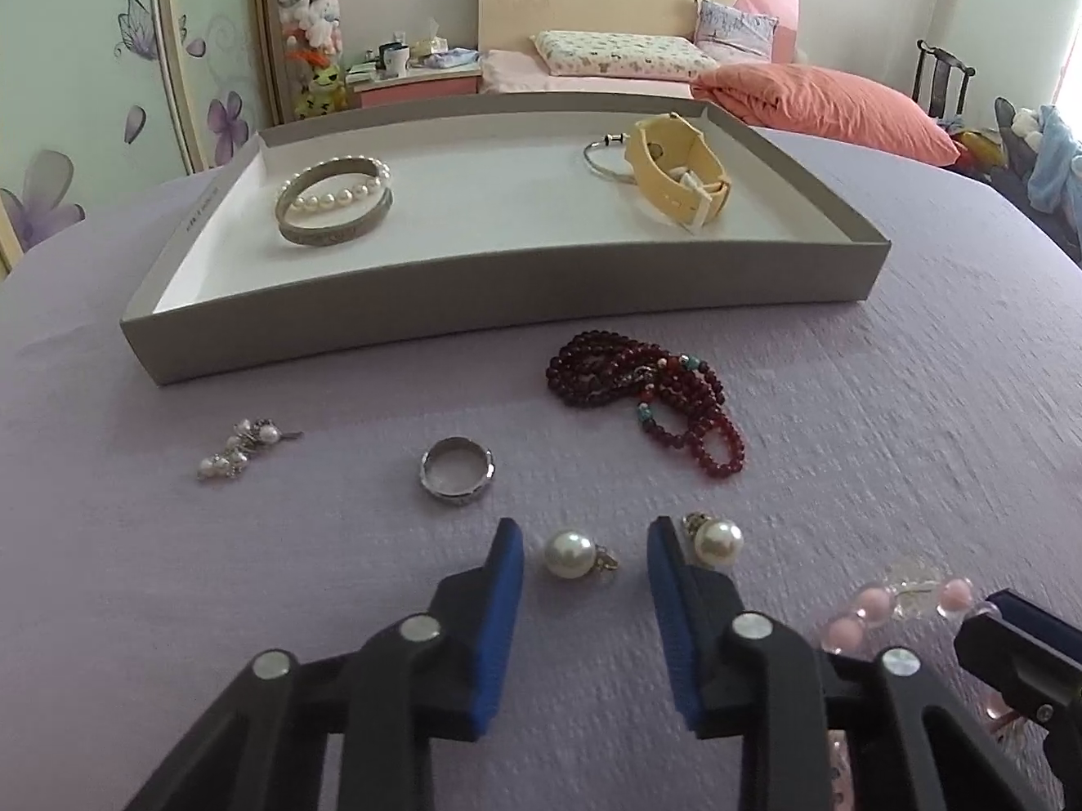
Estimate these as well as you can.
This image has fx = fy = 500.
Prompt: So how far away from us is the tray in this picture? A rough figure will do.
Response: 0.22 meters

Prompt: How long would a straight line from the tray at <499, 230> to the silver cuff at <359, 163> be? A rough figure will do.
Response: 0.10 meters

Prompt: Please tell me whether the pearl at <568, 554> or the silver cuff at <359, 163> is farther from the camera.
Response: The silver cuff

